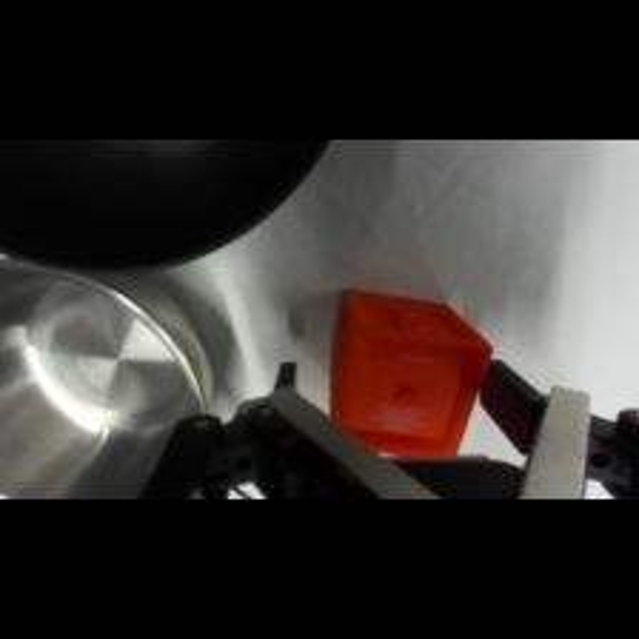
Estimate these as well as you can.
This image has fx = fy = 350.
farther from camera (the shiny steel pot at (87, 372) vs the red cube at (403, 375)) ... shiny steel pot
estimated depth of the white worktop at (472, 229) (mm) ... 159
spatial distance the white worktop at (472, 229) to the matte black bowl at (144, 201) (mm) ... 142
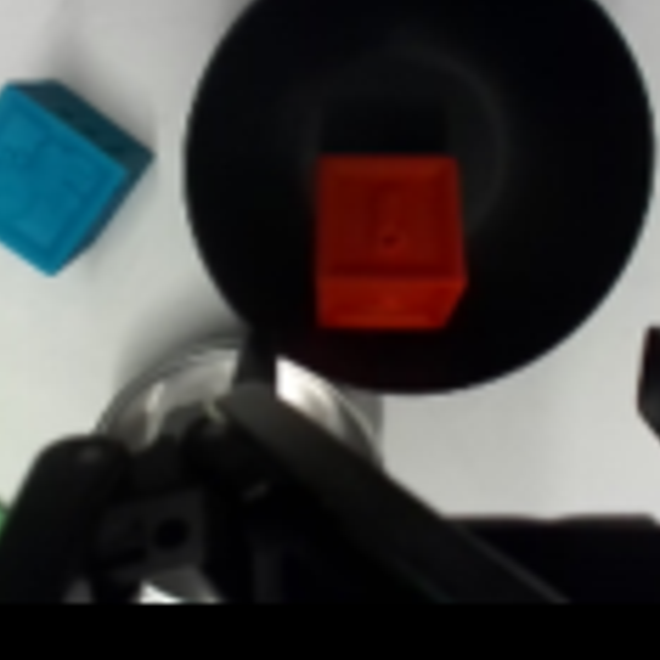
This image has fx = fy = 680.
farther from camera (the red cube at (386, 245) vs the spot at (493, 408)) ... spot at (493, 408)
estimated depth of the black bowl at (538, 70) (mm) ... 273
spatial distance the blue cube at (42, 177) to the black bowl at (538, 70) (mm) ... 204
